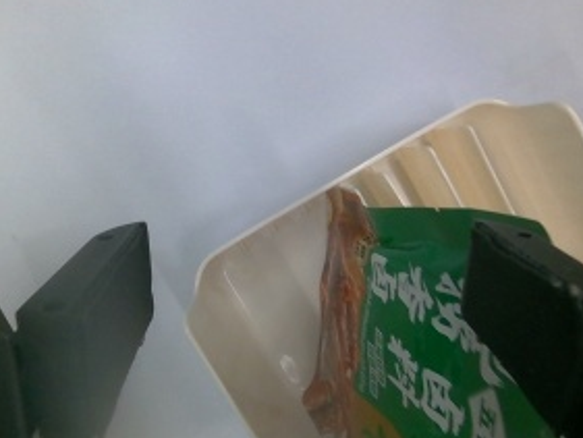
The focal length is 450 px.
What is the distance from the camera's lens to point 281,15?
0.31 m

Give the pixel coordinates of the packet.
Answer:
(409, 356)

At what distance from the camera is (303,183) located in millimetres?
325

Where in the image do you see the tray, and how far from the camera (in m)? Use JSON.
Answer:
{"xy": [557, 138], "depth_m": 0.260}

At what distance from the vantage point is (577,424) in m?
0.07

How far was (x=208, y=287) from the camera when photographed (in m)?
0.30

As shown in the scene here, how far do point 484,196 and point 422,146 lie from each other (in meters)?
0.06

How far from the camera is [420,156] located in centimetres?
30.4

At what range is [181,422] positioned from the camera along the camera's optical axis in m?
0.34

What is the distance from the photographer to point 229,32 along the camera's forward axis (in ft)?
1.02

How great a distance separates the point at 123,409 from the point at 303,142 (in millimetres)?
246

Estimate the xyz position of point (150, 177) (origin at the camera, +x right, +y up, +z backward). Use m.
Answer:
(-0.102, 0.030, -0.322)

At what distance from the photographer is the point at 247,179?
0.32 m

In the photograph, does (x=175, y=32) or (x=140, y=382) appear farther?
(x=140, y=382)

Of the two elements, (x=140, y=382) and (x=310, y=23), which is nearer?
(x=310, y=23)

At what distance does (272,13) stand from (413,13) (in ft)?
0.32

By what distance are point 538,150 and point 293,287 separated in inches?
7.13

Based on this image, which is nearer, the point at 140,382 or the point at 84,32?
the point at 84,32

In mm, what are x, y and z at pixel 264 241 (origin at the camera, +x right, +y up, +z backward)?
(-20, -16, -325)
